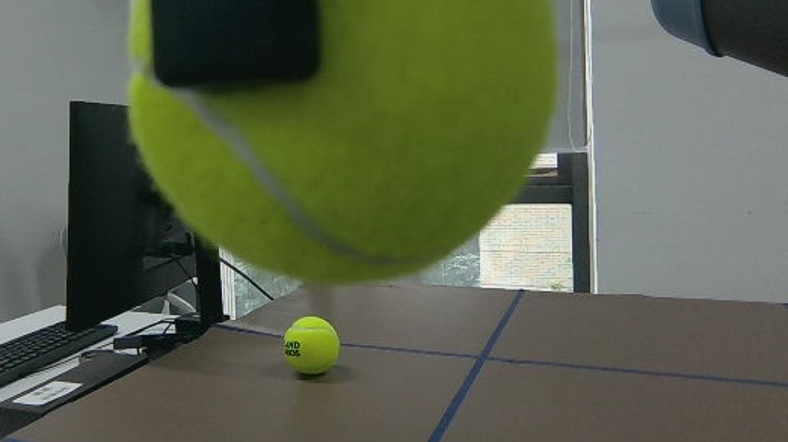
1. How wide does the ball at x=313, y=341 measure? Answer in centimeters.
I'd estimate 6.6 centimeters.
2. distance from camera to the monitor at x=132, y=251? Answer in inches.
It's about 42.9 inches away.
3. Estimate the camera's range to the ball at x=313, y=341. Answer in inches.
33.0 inches from the camera.
